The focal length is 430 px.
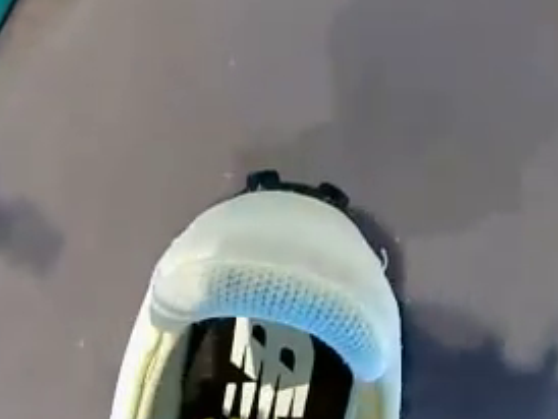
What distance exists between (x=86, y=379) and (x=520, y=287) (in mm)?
208

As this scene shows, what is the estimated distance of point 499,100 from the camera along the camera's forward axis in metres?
0.193

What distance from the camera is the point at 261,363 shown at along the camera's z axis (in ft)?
0.427

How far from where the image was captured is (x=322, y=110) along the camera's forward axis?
0.189 metres

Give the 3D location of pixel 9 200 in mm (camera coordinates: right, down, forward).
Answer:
(-130, -8, 179)

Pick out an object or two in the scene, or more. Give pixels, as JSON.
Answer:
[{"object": "shoe", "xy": [280, 297]}]

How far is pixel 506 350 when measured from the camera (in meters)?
0.176

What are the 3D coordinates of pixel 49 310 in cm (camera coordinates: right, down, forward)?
(-10.4, 4.5, 17.2)

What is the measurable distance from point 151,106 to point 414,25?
13.6 cm

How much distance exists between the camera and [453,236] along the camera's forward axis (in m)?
0.182

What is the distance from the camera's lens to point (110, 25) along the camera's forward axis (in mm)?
194

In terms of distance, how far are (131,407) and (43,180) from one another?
133 millimetres

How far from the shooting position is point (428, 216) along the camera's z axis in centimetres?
18.3

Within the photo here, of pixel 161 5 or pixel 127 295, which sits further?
pixel 161 5

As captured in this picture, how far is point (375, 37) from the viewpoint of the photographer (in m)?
0.195

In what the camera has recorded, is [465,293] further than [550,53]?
No

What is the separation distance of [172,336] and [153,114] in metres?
0.123
